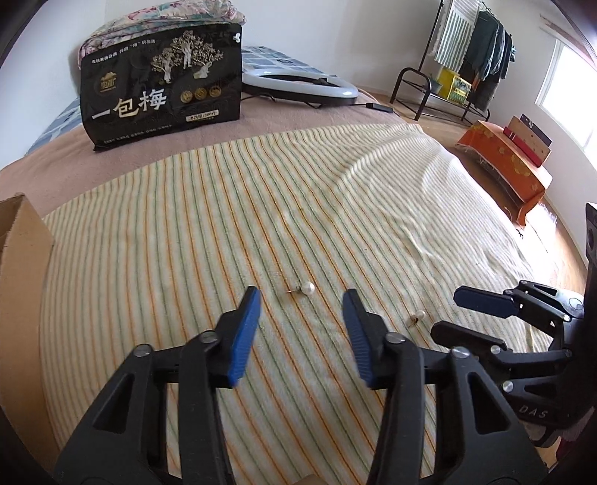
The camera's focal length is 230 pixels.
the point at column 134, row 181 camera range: 19 cm
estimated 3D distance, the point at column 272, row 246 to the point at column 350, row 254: 6 cm
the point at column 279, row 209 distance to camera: 19 cm
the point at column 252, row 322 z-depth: 10 cm
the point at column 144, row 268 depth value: 14 cm
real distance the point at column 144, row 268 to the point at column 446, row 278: 25 cm
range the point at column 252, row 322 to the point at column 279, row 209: 12 cm
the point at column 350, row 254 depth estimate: 18 cm
